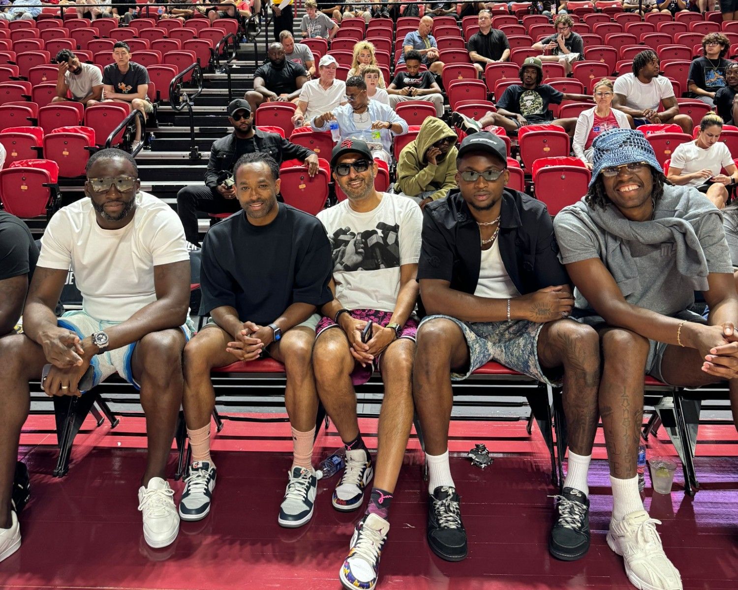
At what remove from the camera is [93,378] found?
8.79 ft

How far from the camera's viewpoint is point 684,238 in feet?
8.20

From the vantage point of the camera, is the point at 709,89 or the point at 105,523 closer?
the point at 105,523

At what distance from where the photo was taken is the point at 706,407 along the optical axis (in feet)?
10.1

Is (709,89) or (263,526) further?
(709,89)

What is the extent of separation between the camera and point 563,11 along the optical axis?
10469mm

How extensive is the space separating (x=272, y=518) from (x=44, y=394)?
1.48m

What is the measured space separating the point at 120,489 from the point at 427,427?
1.30m

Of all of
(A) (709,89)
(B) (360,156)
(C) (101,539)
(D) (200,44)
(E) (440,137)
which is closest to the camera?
(C) (101,539)

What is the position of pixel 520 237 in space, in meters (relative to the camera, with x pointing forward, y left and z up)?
(2.66, -0.60, 0.23)

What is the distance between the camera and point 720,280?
8.18 ft

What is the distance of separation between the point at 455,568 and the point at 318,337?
3.29 feet

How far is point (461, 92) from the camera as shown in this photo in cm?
753

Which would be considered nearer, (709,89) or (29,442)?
(29,442)

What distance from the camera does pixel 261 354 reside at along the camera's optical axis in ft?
9.18

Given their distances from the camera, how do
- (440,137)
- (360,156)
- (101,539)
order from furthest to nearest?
1. (440,137)
2. (360,156)
3. (101,539)

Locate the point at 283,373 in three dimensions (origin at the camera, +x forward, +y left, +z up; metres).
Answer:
(2.73, 0.34, -0.32)

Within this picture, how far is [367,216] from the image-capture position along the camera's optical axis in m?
3.01

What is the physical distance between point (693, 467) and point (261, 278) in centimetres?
192

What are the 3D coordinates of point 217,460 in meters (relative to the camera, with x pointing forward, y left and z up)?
(2.99, 0.67, -0.73)

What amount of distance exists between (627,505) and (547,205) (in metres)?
3.28

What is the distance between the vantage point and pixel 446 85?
27.0 ft

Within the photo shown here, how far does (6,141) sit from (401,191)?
4111mm
